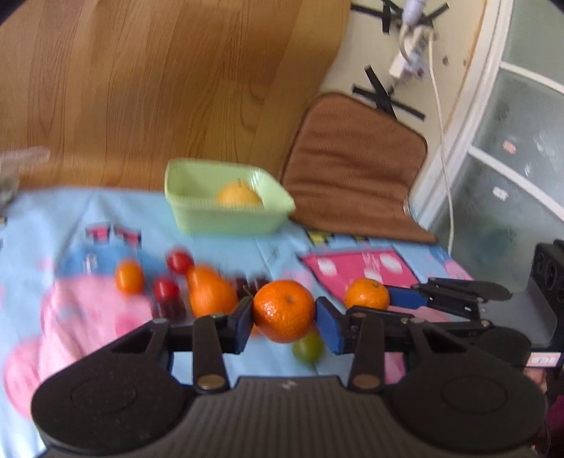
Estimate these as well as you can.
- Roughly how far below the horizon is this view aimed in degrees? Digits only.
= 29
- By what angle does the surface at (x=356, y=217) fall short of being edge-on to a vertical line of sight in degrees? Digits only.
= 87
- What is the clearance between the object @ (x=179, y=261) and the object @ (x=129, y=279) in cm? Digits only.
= 3.0
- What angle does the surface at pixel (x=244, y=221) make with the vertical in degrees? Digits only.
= 13
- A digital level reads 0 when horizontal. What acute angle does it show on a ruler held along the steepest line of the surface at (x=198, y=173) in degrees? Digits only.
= 65
